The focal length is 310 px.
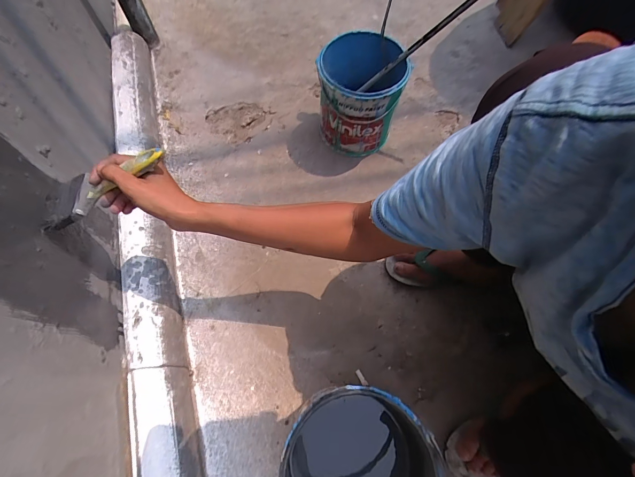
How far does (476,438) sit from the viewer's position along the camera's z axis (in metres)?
0.505

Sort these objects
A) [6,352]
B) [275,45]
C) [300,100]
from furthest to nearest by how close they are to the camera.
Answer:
[275,45], [300,100], [6,352]

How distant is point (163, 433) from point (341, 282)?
0.381 metres

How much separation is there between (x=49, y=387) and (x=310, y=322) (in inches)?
15.08

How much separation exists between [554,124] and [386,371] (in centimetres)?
50.1

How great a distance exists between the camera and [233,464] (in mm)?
507

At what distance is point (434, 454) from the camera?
366 millimetres

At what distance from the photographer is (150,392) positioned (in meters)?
0.478

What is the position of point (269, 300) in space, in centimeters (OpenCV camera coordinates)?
(-9.4, 12.2, 61.8)

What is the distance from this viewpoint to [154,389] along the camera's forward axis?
47.9 cm

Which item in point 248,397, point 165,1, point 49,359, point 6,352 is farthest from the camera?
point 165,1

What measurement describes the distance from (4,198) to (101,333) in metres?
0.228

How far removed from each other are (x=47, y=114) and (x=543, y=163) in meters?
0.648

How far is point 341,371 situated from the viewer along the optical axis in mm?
578

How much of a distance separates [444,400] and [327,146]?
1.970 ft

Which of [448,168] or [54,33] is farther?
[54,33]

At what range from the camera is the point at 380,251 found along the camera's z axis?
0.409m

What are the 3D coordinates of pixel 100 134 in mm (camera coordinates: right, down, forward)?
(-446, -214, 644)

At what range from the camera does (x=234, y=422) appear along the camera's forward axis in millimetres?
530

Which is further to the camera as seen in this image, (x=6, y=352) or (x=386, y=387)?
(x=386, y=387)

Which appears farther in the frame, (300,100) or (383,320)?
(300,100)

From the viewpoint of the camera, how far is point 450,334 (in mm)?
594

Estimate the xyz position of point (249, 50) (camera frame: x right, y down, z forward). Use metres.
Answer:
(-0.201, -0.555, 0.925)
